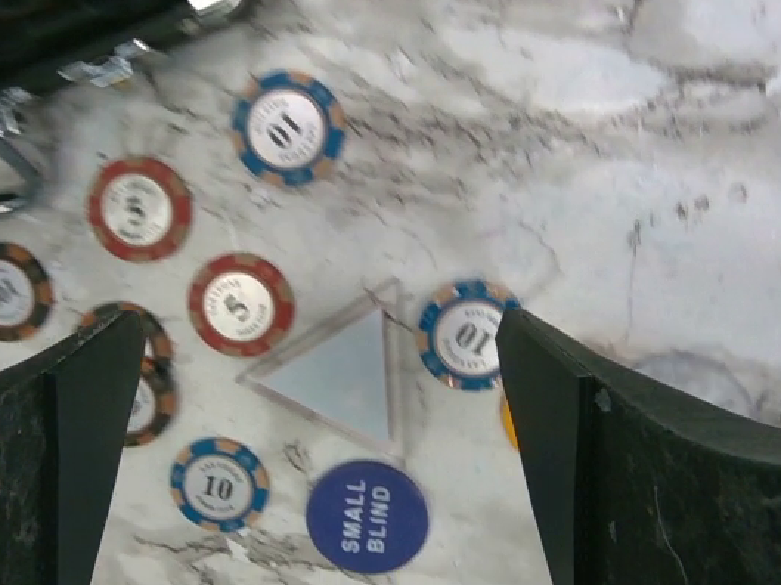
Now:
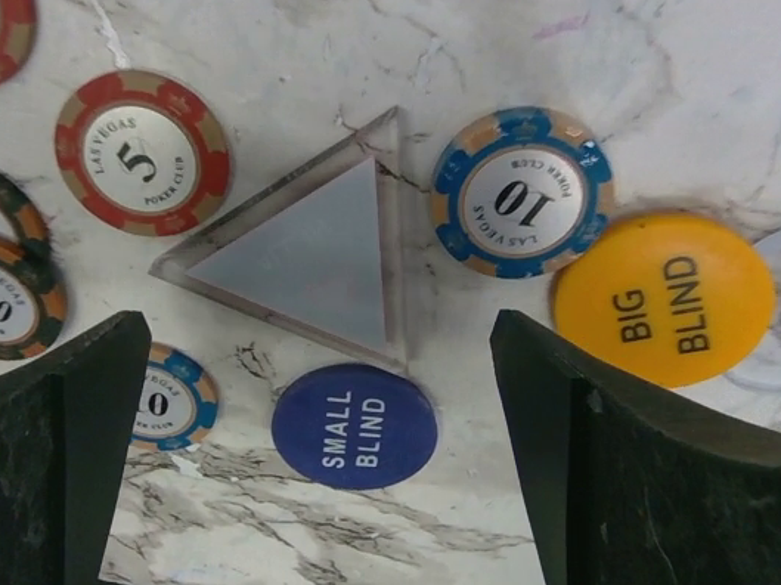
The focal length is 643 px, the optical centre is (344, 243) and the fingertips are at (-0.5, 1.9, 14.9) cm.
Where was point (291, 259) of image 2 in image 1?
[327, 373]
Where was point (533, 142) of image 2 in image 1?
[477, 300]
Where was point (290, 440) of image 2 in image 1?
[318, 525]
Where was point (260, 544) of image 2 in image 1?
out of view
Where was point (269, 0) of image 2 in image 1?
[323, 216]
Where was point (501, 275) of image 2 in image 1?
[464, 389]
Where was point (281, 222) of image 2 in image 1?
[322, 349]
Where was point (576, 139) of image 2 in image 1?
[504, 299]
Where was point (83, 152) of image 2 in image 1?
[204, 300]
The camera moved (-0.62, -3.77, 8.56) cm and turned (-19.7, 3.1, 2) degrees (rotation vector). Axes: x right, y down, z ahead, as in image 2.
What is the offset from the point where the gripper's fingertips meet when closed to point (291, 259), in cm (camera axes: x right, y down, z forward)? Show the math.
Match in image 1: (327, 373)
Lens distortion: small
Corrected for the turn = (327, 373) rotated by (19.7, -3.1, -2) degrees = (293, 151)
Disparity in y = 151 - 259 = -108 px
Pixels from centre = 151 - 243 = -92 px
Depth = (focal length × move down - pixels from centre × move ahead) / disparity = (643 × (-3.77) - (-92) × 8.56) / (-108) = (-2424.11 - (-787.52)) / (-108) = -1636.59 / (-108) = 15.2 cm
Right of the camera = (x - centre x) × depth / focal length = (291 - 344) × 15.2 / 643 = -1.3 cm
Down from the camera = (y - centre y) × depth / focal length = (259 - 243) × 15.2 / 643 = 0.4 cm
Offset = (right, down, depth) - fingertips = (-1.3, 0.4, 15.2) - (-0.5, 1.9, 14.9) = (-0.8, -1.5, 0.3) cm
Between the fingers? maybe
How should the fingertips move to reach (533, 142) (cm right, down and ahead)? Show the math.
Match in image 1: (477, 300)
Lens distortion: small
Corrected for the turn = (477, 300) rotated by (19.7, -3.1, -2) degrees = (442, 71)
Disparity in x = 442 - 533 = -91 px
Pixels from centre = 442 - 344 = 98 px
Depth = (focal length × move right - pixels from centre × move ahead) / disparity = (643 × (-0.62) - 98 × 8.56) / (-91) = (-398.66 - 838.88) / (-91) = -1237.54 / (-91) = 13.6 cm
Right of the camera = (x - centre x) × depth / focal length = (533 - 344) × 13.6 / 643 = 4.0 cm
Down from the camera = (y - centre y) × depth / focal length = (142 - 243) × 13.6 / 643 = -2.1 cm
Offset = (right, down, depth) - fingertips = (4.0, -2.1, 13.6) - (-0.5, 1.9, 14.9) = (4.5, -4.0, -1.3) cm
Between the fingers? no
